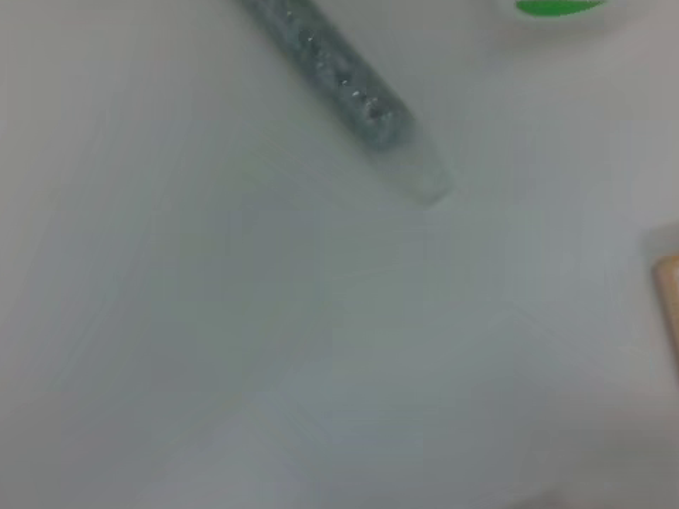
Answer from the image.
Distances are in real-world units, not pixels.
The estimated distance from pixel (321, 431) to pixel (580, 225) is 8.1 centimetres.
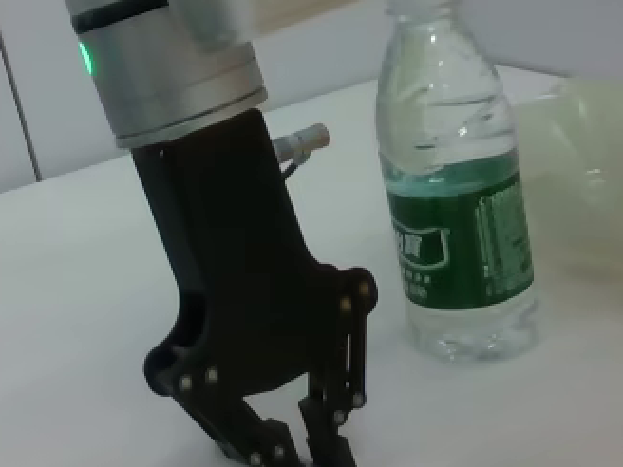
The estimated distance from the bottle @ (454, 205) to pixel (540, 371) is 8.3 centimetres.
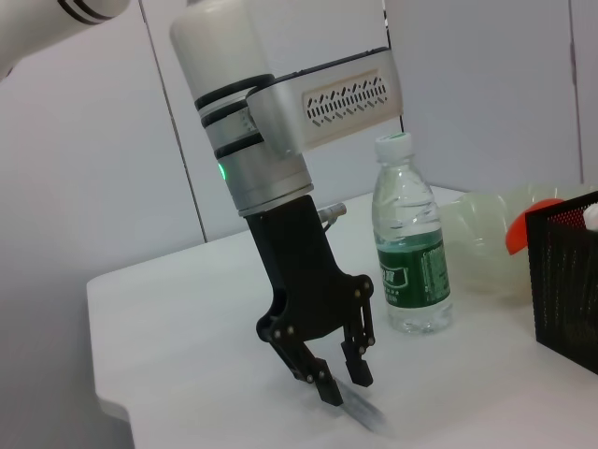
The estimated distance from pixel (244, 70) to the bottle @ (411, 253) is 22.9 centimetres.
